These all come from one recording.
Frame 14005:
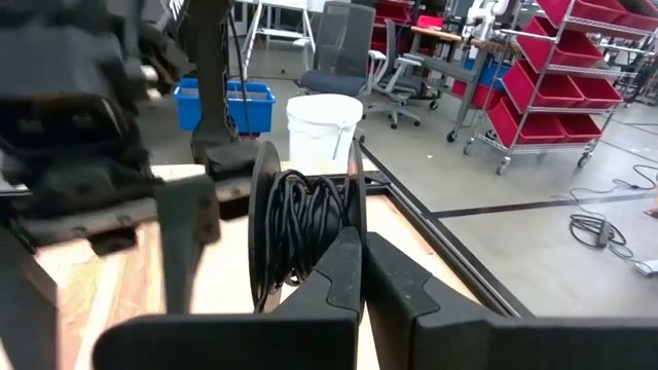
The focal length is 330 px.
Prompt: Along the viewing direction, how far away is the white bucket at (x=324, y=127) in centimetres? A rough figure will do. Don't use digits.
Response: One hundred seventy-six centimetres.

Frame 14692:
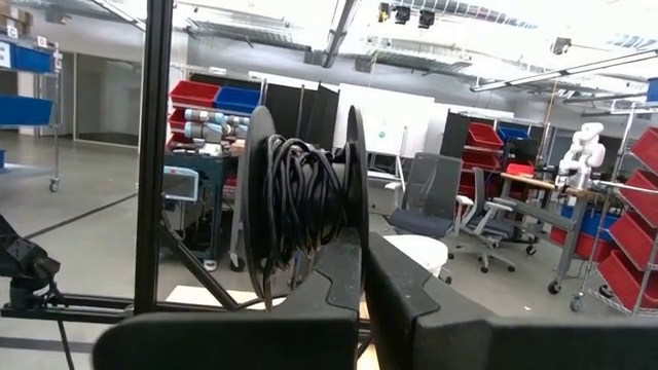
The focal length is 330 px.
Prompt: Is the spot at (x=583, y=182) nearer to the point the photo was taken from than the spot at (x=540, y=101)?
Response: Yes.

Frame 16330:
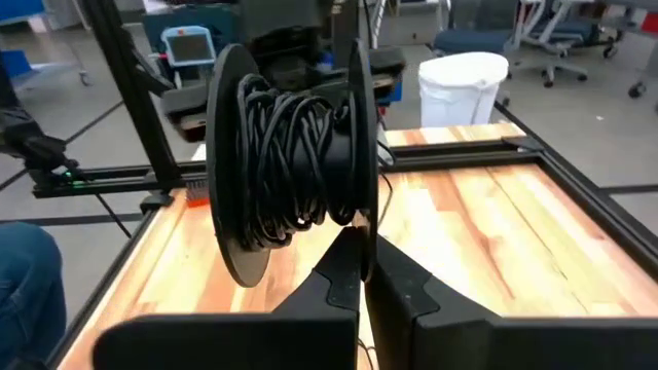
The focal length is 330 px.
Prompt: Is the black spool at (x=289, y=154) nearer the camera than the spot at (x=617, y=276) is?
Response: Yes.

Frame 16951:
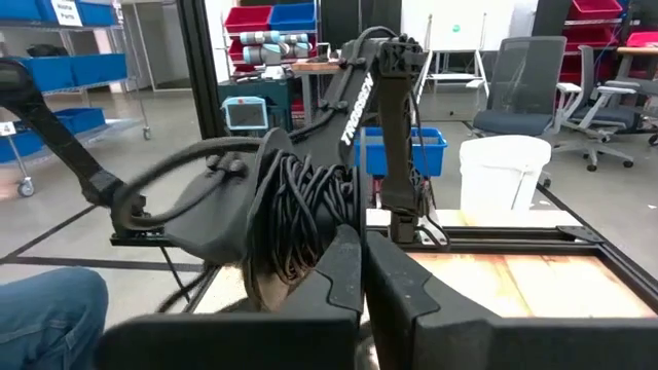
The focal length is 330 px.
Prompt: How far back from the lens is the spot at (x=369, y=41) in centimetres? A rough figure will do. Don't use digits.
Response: Forty centimetres.

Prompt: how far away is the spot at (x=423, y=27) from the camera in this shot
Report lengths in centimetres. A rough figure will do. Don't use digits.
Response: Four hundred thirteen centimetres.

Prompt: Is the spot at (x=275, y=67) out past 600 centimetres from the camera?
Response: No.

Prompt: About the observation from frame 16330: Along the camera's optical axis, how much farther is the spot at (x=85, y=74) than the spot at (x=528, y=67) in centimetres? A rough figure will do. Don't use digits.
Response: Fifty-one centimetres.

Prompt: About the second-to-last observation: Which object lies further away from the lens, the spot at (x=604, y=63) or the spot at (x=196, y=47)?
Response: The spot at (x=604, y=63).

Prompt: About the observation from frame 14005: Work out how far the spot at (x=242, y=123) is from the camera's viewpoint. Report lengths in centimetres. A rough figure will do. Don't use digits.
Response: One hundred ninety-six centimetres.

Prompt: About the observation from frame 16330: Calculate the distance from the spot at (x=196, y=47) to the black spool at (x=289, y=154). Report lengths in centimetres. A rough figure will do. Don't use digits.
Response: Two hundred thirty-six centimetres.

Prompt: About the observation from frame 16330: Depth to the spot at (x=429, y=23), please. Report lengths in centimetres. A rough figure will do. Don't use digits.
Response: Four hundred fifty-seven centimetres.

